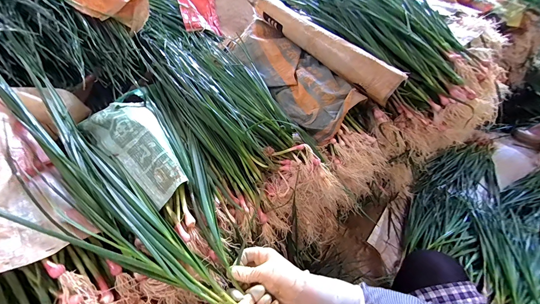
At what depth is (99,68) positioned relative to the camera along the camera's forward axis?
1.973 ft

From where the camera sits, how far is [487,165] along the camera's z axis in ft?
4.205

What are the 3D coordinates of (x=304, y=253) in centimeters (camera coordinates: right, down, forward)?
(10.0, 29.8, 73.4)

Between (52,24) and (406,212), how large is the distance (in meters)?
1.268

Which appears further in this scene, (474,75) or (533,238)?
(533,238)

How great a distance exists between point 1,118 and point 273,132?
467 millimetres

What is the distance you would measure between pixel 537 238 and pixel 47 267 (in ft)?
4.572

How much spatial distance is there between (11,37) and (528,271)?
4.953 ft

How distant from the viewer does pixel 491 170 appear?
126.4 cm

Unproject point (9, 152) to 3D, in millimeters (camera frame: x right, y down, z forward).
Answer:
(-382, 0, 364)

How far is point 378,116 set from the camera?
623 millimetres

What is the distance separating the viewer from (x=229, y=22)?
941 millimetres

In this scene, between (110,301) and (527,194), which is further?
(527,194)

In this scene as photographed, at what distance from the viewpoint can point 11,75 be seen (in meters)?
0.532

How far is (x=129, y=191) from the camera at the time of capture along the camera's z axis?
415 millimetres

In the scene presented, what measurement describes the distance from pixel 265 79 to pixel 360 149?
29.8cm

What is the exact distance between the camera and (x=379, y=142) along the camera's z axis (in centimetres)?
62.2

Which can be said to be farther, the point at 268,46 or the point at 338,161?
the point at 268,46

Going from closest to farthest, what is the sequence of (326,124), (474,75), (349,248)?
1. (326,124)
2. (474,75)
3. (349,248)

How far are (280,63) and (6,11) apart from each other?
66.9cm

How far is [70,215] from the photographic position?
1.208 ft

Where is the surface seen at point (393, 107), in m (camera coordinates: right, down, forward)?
(0.319, -0.116, 0.648)

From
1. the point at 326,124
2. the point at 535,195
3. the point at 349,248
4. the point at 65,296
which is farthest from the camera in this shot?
the point at 535,195
